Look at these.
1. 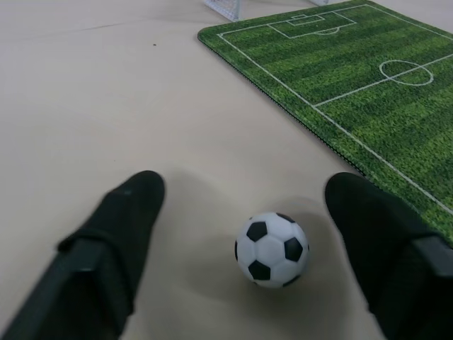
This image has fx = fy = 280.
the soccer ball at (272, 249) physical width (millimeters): 21
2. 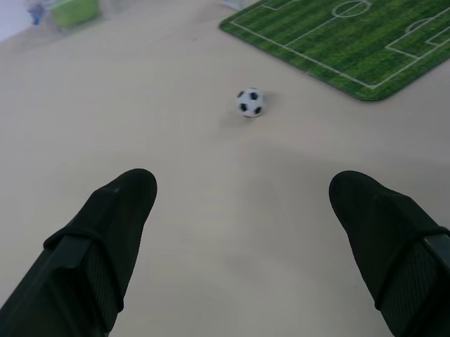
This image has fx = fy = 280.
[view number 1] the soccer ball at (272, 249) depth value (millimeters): 80
